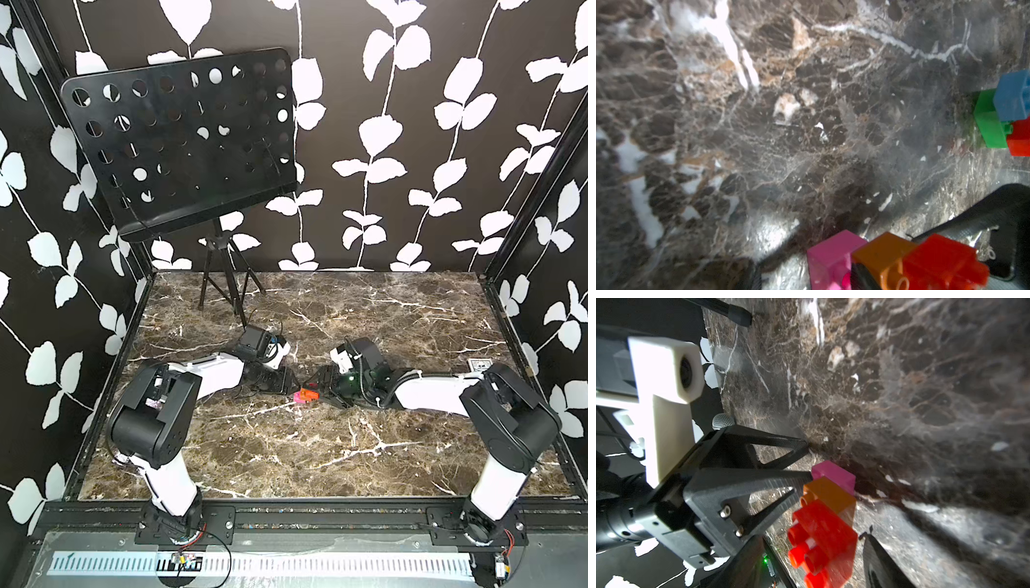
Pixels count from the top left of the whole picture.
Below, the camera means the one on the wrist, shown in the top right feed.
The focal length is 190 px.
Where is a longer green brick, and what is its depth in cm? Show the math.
Position in the image: (987, 123)
Edges: (981, 91), (999, 148)
Apparent span = sqrt((999 - 981)^2 + (148 - 91)^2) = 60 px
Real span ≈ 7.1 cm
Distance = focal length * real span / apparent span = 190 * 7.1 / 60 = 22.5 cm
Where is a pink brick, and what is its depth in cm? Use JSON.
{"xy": [829, 263], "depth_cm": 9.7}
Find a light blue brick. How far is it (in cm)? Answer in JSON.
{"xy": [1014, 94], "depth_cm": 17.9}
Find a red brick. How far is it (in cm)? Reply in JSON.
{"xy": [946, 278], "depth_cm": 8.2}
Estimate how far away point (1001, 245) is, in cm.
12.1
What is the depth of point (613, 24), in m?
0.065
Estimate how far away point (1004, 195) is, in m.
0.115
